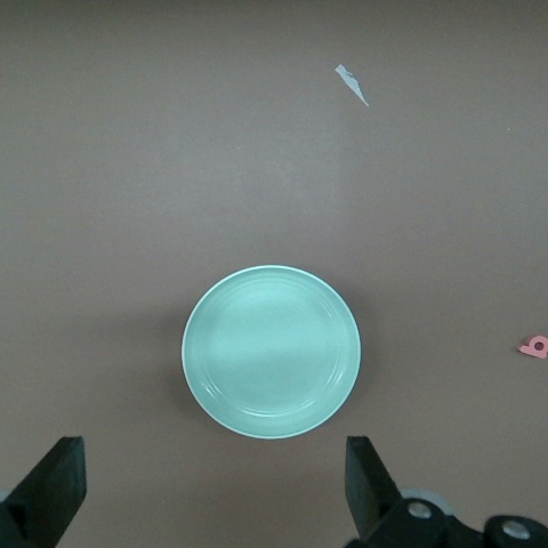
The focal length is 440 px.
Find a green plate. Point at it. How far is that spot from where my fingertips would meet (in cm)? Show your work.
Where the fingertips would meet: at (216, 446), depth ~ 16.4 cm
Green plate: at (272, 337), depth ~ 50.5 cm
Ahead = object depth - fingertip depth = 50.5 - 16.4 = 34.1 cm
Right of the fingertips ~ 4.2 cm
Down from the fingertips ~ 0.4 cm
Distance = sqrt(ahead**2 + right**2 + down**2) = sqrt(34.1**2 + 4.2**2 + 0.4**2) = 34.4 cm
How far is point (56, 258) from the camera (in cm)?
50.2
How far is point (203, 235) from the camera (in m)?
0.499
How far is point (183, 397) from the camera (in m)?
0.519
